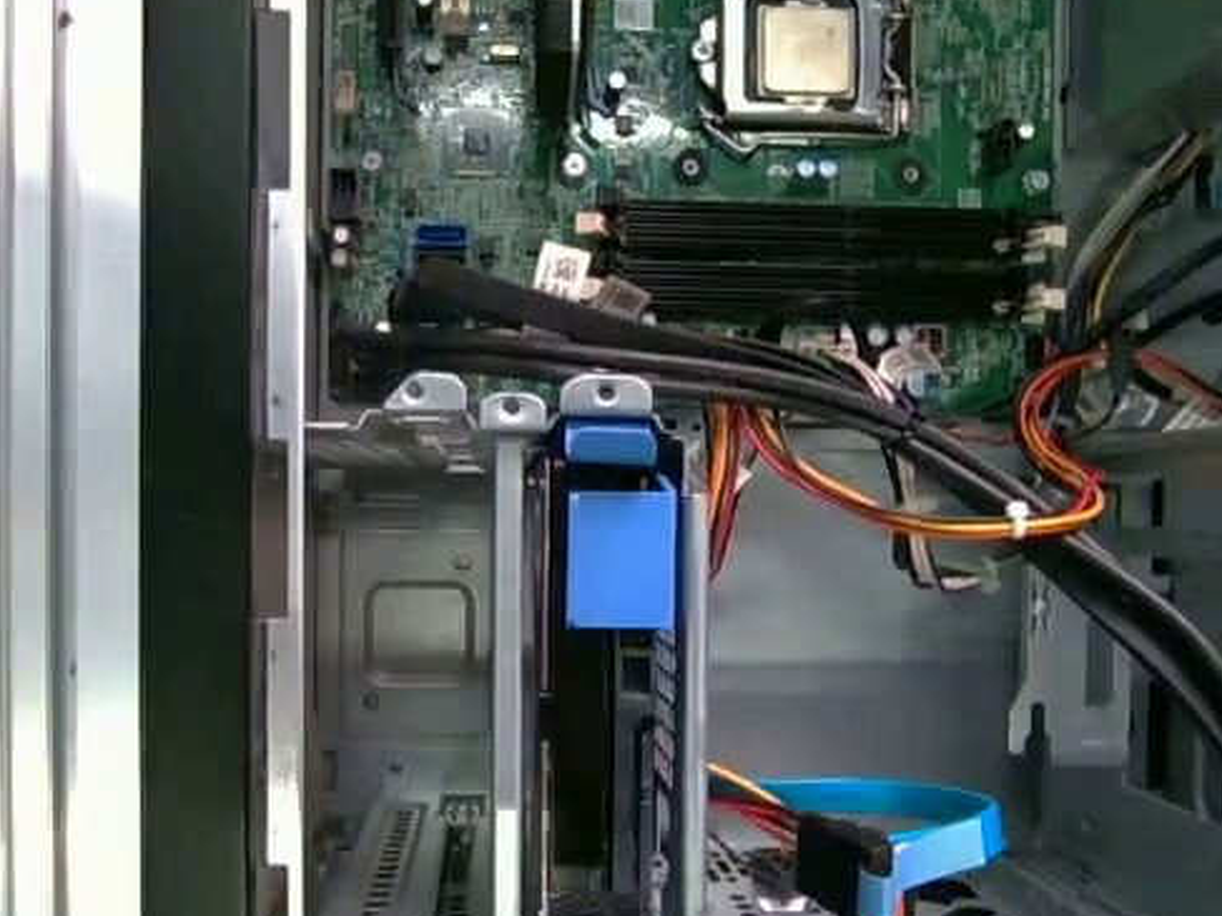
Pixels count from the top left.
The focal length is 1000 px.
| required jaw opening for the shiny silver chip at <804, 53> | 3.4 cm. |
